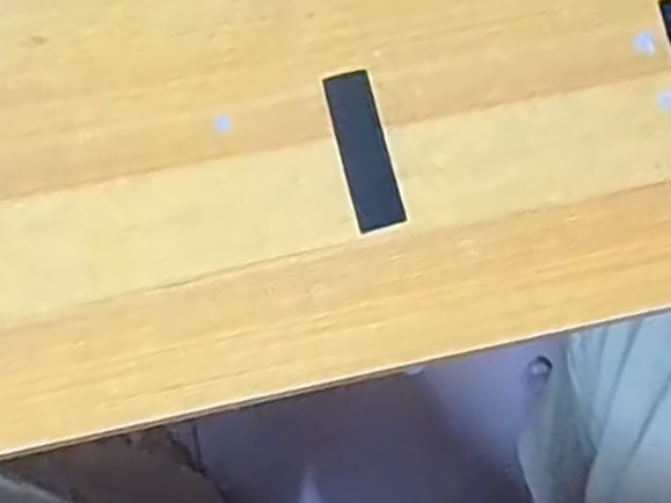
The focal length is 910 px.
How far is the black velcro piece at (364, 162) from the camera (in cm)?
37.6
